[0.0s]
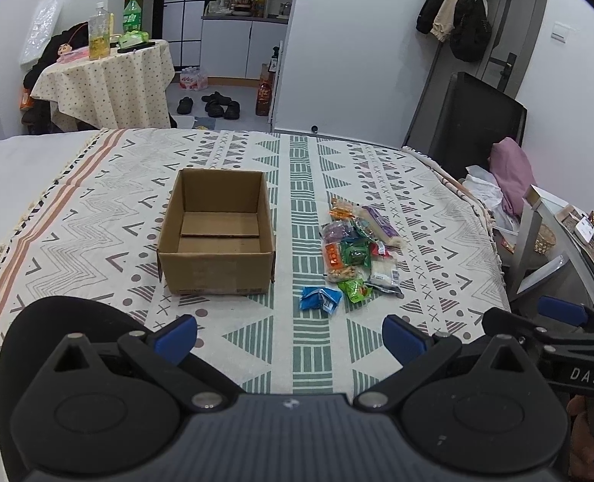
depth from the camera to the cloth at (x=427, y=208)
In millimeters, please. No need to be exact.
about 676 mm

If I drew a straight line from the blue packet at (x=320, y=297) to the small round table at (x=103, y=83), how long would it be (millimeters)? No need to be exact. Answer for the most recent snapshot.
about 987 mm

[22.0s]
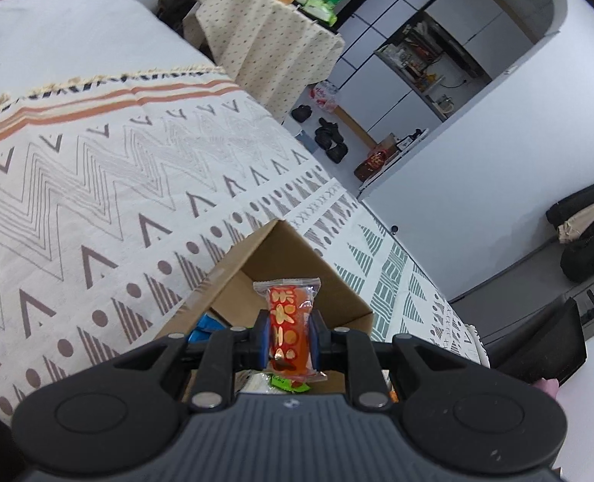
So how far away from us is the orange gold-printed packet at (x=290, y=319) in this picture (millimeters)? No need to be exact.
about 137 mm

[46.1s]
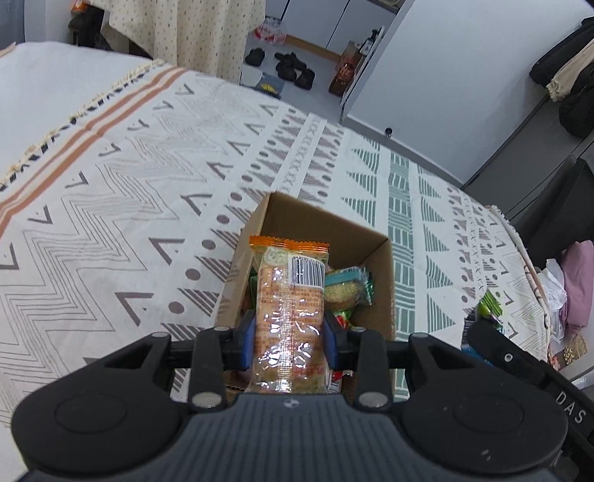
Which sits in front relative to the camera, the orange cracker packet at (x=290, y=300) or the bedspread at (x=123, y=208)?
the orange cracker packet

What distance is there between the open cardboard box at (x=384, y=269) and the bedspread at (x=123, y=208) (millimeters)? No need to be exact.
about 340 mm

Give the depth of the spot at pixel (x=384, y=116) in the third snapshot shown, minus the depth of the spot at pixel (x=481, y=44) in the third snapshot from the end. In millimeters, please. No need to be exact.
569 mm

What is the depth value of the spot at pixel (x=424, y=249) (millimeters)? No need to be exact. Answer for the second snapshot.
about 1627 mm

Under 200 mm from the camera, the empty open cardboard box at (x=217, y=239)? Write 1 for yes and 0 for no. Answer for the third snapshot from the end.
0

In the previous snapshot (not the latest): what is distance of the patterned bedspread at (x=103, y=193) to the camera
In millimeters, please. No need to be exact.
about 274 mm

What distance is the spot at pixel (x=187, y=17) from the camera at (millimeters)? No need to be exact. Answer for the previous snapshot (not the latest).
about 856 mm

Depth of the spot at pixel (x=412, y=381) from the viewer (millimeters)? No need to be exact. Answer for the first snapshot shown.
about 65 mm

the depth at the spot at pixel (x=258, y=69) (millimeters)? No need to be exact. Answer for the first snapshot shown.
about 2468 mm

